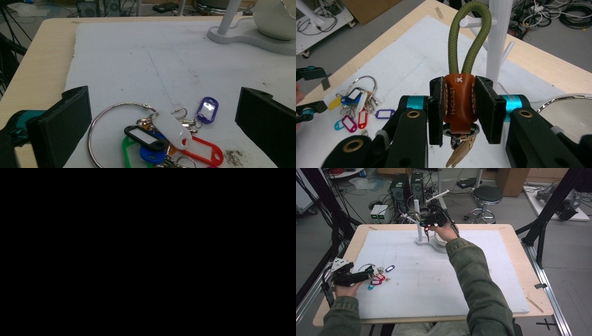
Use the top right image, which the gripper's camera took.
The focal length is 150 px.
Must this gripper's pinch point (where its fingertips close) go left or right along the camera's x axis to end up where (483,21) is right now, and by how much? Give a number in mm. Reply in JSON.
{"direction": "right", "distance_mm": 20}

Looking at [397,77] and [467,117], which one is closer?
[467,117]

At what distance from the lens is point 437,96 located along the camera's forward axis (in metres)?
0.078

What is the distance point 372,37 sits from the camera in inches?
61.53

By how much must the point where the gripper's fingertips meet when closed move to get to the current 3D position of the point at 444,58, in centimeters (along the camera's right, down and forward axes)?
(-0.8, -7.0, 26.7)

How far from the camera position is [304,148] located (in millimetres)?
344

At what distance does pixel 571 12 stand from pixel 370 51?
4.739 ft

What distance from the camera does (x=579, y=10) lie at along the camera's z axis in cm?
114.5

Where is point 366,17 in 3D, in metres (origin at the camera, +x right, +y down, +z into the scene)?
(-0.845, -0.722, 1.655)

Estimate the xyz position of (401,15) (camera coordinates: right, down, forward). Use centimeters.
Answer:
(-46.3, -73.5, 163.7)

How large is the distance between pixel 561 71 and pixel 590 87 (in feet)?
0.177

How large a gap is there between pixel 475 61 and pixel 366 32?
64.07 inches

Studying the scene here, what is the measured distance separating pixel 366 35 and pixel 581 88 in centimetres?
177.5

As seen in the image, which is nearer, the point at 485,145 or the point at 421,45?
the point at 485,145

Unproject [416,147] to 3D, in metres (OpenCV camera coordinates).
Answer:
(-0.009, 0.021, 0.049)

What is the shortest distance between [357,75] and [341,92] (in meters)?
0.060

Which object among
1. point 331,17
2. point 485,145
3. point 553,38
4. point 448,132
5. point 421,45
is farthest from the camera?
point 331,17

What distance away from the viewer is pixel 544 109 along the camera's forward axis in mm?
197

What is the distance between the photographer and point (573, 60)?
0.984 meters

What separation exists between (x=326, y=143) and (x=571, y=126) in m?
0.468

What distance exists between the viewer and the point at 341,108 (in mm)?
375

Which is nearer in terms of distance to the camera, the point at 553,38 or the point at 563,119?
the point at 563,119

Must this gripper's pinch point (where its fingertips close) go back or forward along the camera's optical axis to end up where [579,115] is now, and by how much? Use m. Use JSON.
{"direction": "forward", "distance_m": 0.085}

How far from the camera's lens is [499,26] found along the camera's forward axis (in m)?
0.151

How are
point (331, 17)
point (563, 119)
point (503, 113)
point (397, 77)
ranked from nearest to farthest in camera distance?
point (503, 113)
point (563, 119)
point (397, 77)
point (331, 17)

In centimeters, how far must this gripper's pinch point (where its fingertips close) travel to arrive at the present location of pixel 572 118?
19.7

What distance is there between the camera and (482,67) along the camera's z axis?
0.343 metres
